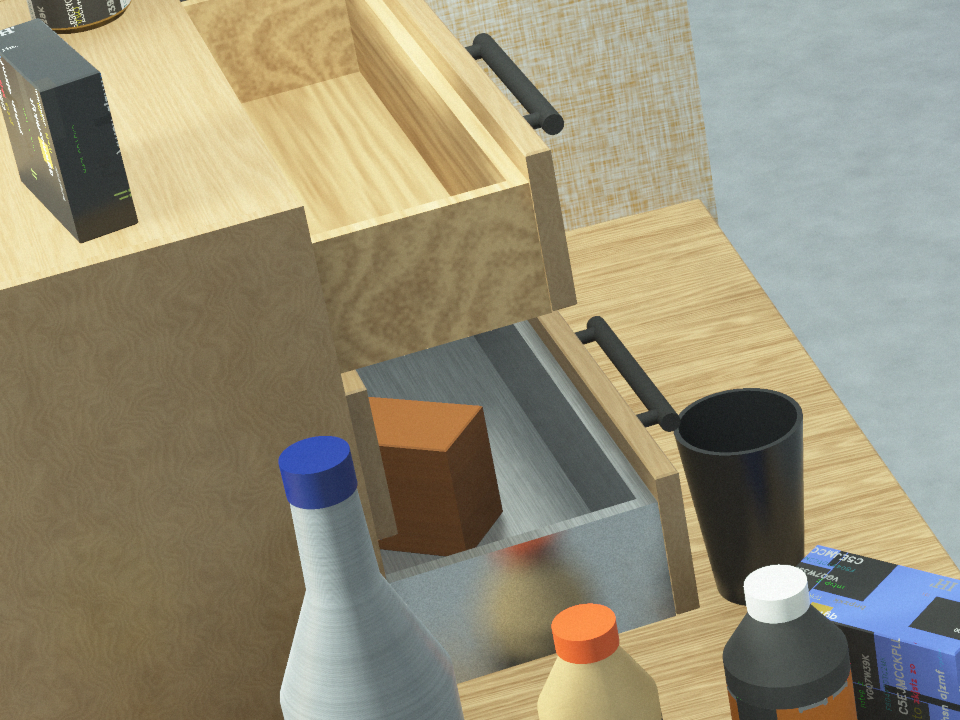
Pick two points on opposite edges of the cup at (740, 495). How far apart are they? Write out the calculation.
Physical size ~ 6.0 cm
Edge pixels: (695, 509), (803, 478)
Apparent size = sqrt((803 - 695)**2 + (509 - 478)**2) = 112 px
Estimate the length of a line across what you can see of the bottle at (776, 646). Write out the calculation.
Physical size ~ 5.8 cm
Edge pixels: (723, 653), (845, 638)
Apparent size = sqrt((845 - 723)**2 + (653 - 638)**2) = 123 px
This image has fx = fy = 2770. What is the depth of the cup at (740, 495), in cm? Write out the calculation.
Distance = focal length * physical size / apparent size = 2770 * 6.0 / 112 = 148.4 cm
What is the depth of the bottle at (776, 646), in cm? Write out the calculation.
Distance = focal length * physical size / apparent size = 2770 * 5.8 / 123 = 130.6 cm
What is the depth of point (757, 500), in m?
1.483
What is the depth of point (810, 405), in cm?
170.4
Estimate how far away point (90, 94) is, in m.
1.175
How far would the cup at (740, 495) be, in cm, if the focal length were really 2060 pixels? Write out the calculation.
Distance = focal length * physical size / apparent size = 2060 * 6.0 / 112 = 110.4 cm
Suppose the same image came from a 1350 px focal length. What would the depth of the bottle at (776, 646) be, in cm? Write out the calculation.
Distance = focal length * physical size / apparent size = 1350 * 5.8 / 123 = 63.7 cm
